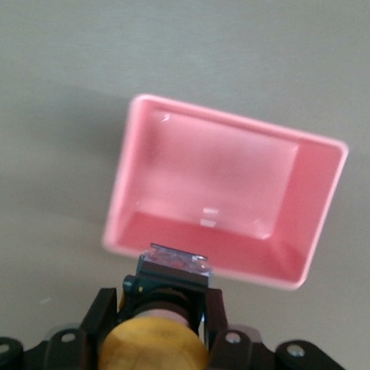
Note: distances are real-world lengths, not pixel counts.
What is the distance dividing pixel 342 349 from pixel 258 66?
0.284 metres

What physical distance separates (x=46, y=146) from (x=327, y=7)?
252mm

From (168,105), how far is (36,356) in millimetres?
186

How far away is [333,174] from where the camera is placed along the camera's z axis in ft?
0.800

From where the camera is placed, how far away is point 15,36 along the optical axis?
0.906 feet

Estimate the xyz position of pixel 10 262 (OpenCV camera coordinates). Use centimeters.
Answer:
(-15.7, 7.0, 32.0)

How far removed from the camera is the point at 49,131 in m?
0.294

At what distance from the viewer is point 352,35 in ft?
0.925

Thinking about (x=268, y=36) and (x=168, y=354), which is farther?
(x=268, y=36)

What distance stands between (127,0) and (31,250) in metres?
0.226

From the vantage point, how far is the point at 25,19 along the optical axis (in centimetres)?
27.3

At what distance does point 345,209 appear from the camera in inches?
12.47

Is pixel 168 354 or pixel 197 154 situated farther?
pixel 197 154

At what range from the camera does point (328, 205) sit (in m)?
0.247

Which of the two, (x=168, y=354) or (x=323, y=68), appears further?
(x=323, y=68)

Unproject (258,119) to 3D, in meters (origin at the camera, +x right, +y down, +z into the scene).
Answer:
(0.062, -0.055, 0.296)

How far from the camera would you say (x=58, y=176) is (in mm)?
303

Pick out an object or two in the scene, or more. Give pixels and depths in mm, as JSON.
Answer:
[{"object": "yellow button", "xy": [156, 357], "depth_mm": 114}]
